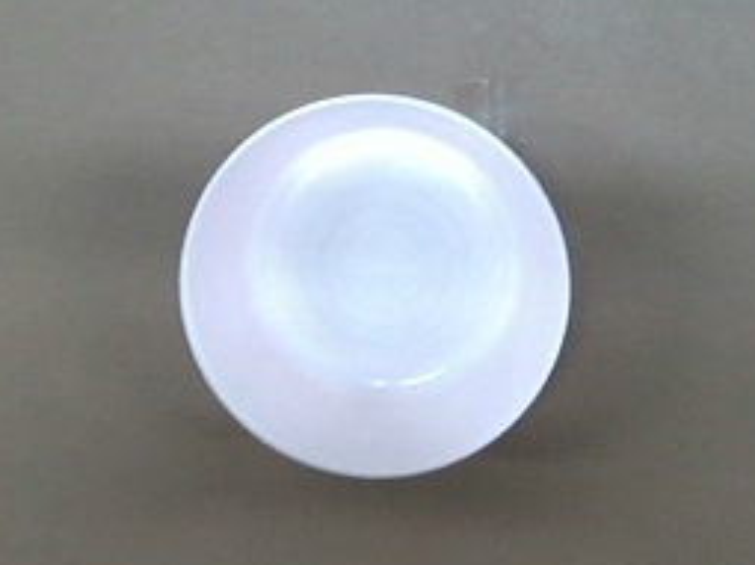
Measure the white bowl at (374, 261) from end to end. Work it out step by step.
Physical span ~ 12.0 cm
Opposite edges: (182, 285), (569, 285)
Span in pixels = 569 - 182 = 387 px
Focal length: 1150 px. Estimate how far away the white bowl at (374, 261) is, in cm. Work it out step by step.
Depth = focal length * physical span / span in pixels = 1150 * 12.0 / 387 = 35.7 cm
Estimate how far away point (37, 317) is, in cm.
40.5
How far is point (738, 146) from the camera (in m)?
0.378
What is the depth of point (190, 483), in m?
0.414
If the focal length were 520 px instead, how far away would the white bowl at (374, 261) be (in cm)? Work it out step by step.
Depth = focal length * physical span / span in pixels = 520 * 12.0 / 387 = 16.1 cm
